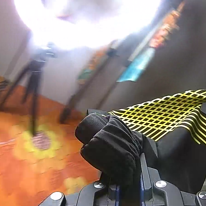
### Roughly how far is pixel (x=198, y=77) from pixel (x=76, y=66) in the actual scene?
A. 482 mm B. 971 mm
A.

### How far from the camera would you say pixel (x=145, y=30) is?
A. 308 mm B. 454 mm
A.

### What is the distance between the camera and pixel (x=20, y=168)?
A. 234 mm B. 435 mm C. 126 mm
A.

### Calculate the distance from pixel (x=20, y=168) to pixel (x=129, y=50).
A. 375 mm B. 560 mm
A.

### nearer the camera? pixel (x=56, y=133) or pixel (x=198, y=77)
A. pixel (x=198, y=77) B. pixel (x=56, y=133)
B.

